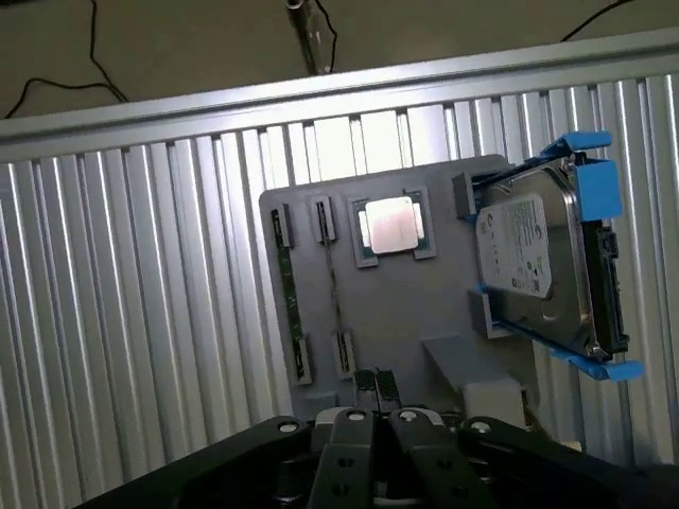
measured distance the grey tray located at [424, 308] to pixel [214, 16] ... 116.5 centimeters
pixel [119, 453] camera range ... 36.2 centimeters
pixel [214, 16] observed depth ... 116.0 centimeters
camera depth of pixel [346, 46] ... 114.3 centimeters
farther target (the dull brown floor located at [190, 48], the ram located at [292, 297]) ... the dull brown floor
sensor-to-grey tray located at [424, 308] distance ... 34.7 centimeters
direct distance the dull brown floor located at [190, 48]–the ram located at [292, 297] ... 109.7 centimeters
